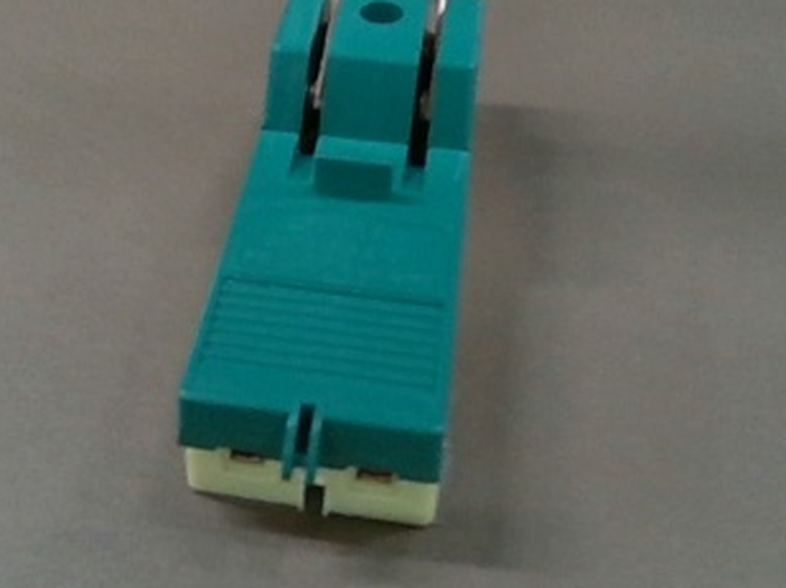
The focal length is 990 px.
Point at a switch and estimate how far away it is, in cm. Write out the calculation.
Position in the image: (334, 291)
Opposite edges: (239, 195), (467, 218)
Size in pixels = √((467 - 239)² + (218 - 195)²) = 229 px
Physical size ≈ 4.3 cm
Depth = focal length × physical size / size in pixels = 990 × 4.3 / 229 = 18.6 cm
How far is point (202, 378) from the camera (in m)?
0.159
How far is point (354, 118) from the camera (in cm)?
19.5
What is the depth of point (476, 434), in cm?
18.5
